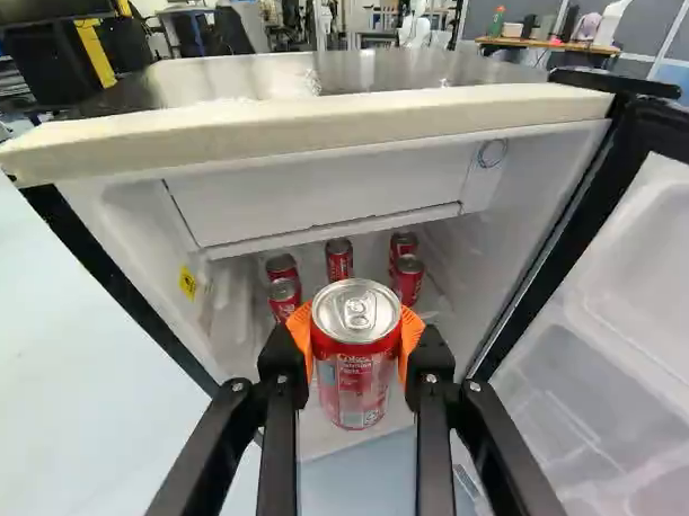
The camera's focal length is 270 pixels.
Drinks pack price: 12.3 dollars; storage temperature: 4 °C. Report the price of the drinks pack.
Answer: The drinks pack costs 12.3 dollars.
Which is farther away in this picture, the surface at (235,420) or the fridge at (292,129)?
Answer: the fridge at (292,129)
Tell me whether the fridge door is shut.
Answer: No, the fridge door is not shut.
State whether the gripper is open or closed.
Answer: Closed around a can.
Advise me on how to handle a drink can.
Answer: Grip gently around the sides, keeping it upright.
